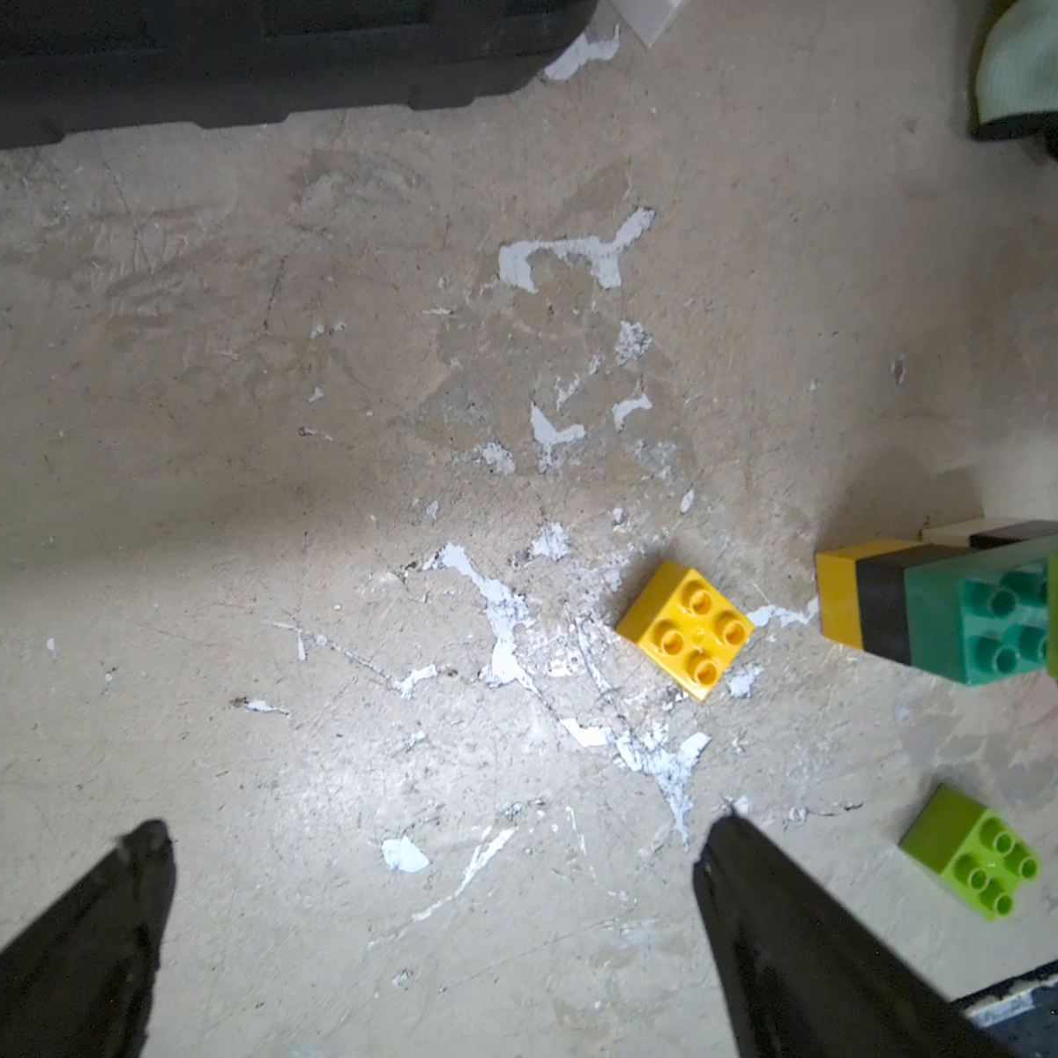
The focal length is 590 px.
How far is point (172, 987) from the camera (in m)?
0.203
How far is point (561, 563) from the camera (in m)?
0.217
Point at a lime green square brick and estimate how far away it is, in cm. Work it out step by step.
Location: (960, 839)
Opposite edges: (946, 883), (1000, 818)
Span in pixels = √((1000 − 946)² + (883 − 818)²) = 85 px
True span ≈ 3.1 cm
Depth = focal length × true span ÷ span in pixels = 590 × 3.1 ÷ 85 = 21.5 cm
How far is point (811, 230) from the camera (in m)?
0.225
